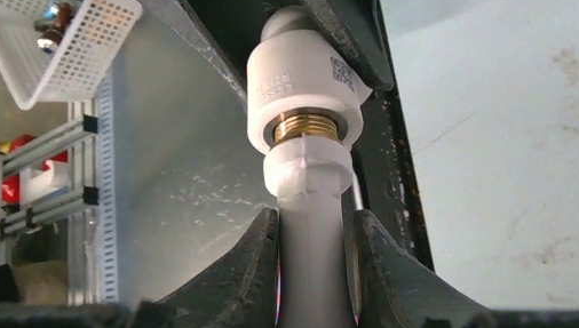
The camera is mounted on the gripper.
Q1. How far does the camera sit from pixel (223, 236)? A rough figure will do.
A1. 25 inches

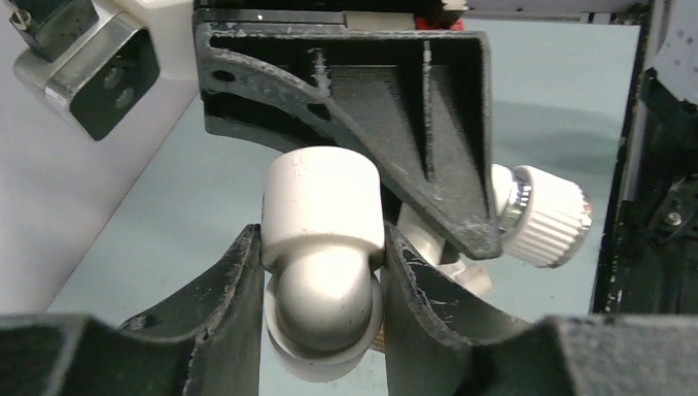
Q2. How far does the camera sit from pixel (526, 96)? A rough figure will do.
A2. 25 inches

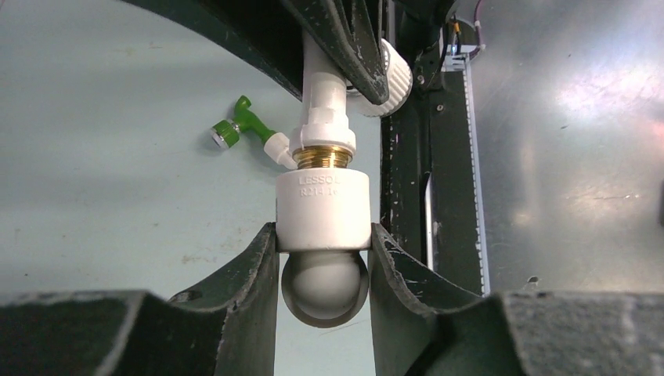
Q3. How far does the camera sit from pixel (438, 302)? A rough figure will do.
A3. 3 inches

